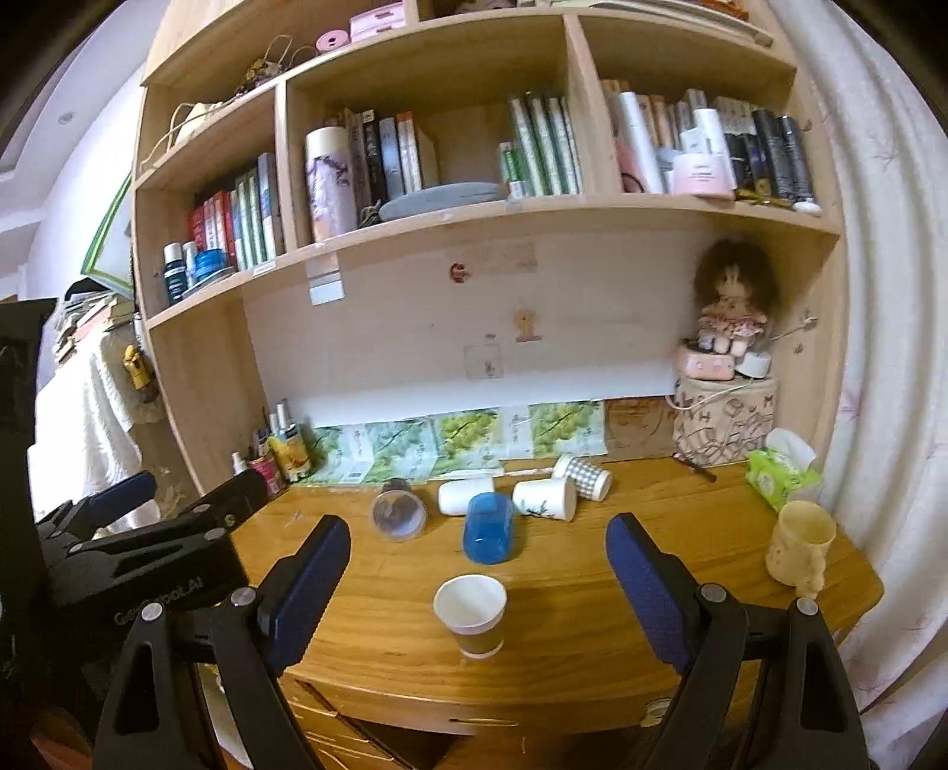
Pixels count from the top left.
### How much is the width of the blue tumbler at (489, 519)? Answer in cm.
roughly 6.3 centimeters

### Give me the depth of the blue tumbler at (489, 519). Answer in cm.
Around 49.3 centimeters.

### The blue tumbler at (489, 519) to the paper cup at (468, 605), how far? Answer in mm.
164 millimeters or so.

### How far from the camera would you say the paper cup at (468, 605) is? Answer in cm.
About 33.8 centimeters.

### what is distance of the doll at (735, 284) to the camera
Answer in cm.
Close to 50.0 centimeters.

